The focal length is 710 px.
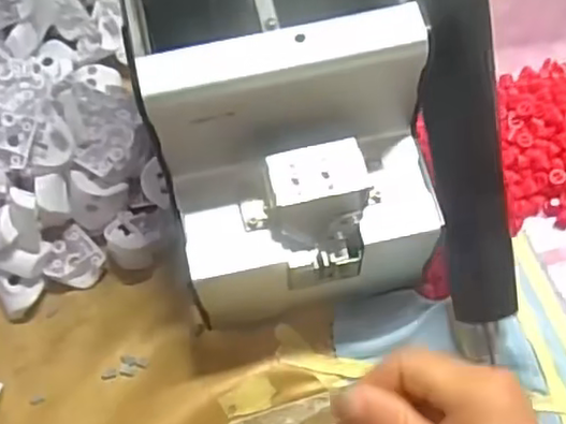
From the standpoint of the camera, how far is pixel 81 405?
0.384 metres

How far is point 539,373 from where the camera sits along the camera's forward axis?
1.241 ft

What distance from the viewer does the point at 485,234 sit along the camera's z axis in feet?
1.199

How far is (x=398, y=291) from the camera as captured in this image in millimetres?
399

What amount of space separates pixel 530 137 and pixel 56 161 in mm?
279

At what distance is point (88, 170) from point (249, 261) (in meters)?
0.127

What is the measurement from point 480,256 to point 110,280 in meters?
0.212

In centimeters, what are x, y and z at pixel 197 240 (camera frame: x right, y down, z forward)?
(-4.1, 1.5, 34.1)

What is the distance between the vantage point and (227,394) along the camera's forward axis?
1.229 ft

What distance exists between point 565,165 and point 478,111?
102 millimetres

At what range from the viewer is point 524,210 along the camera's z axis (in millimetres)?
423

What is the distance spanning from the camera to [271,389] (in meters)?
0.377

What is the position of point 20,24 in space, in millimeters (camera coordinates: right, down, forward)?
(-166, -116, 470)

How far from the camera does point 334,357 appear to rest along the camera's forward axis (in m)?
0.387

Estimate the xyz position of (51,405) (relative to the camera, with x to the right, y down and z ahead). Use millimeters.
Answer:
(-129, 109, 386)

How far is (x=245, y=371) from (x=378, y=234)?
106mm

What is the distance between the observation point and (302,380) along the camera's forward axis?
1.246ft
